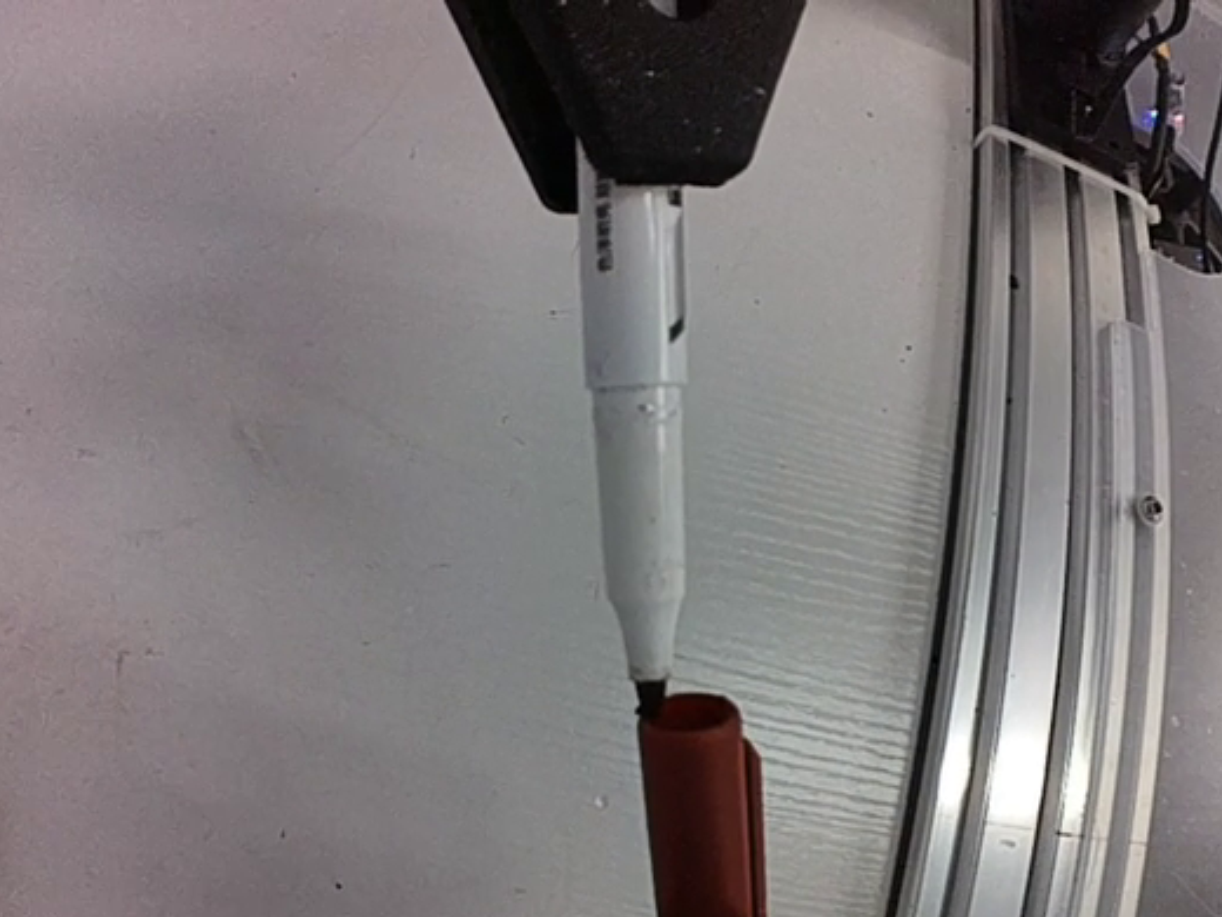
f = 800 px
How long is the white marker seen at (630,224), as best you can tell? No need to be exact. around 5 cm
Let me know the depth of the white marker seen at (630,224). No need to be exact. around 7 cm
